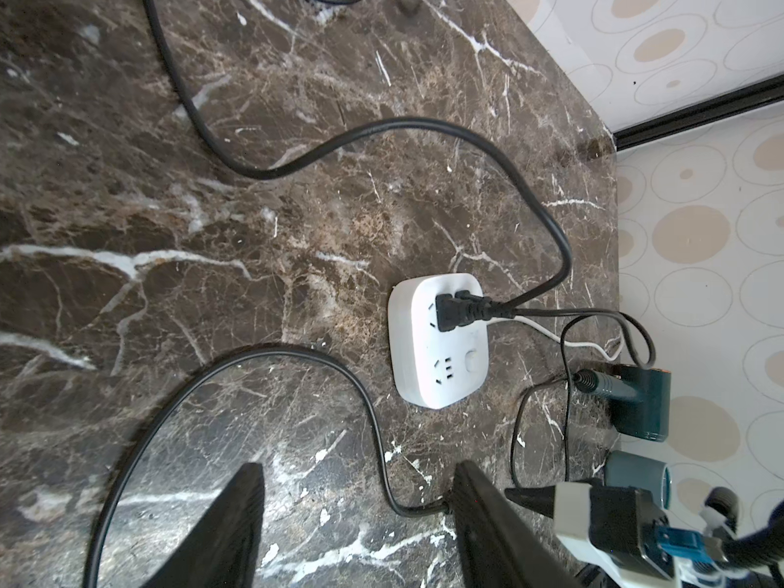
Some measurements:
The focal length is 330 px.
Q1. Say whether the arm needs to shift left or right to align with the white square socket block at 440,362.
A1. right

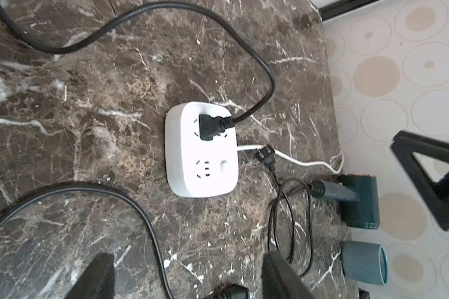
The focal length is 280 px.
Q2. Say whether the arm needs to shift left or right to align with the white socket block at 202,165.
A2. right

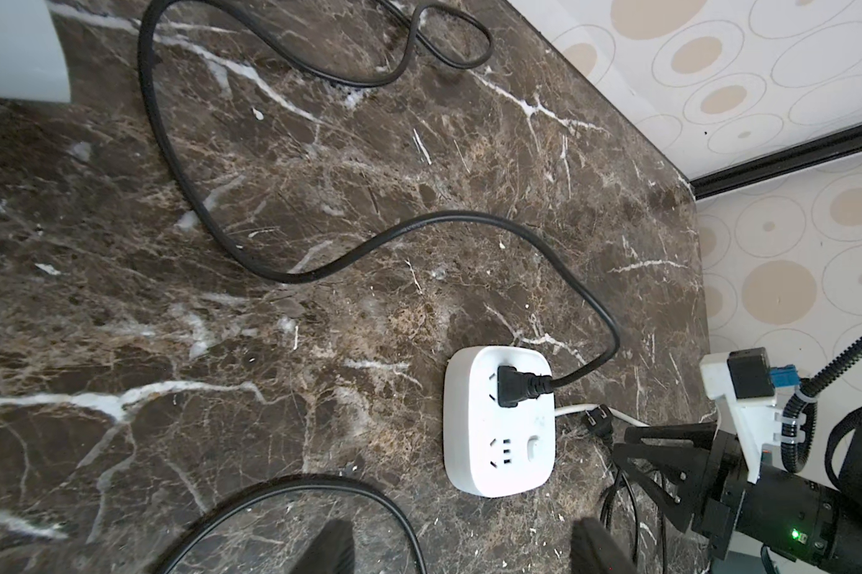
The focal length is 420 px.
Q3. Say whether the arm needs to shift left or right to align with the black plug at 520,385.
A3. right

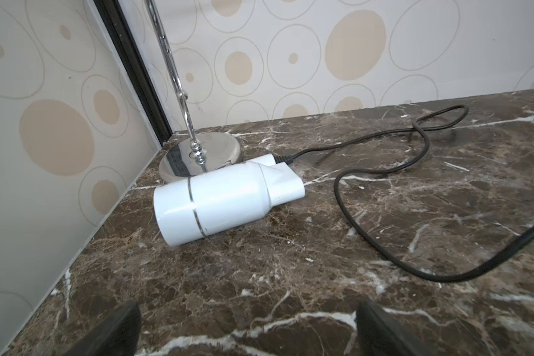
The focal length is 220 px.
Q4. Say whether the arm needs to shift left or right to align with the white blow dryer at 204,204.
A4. left

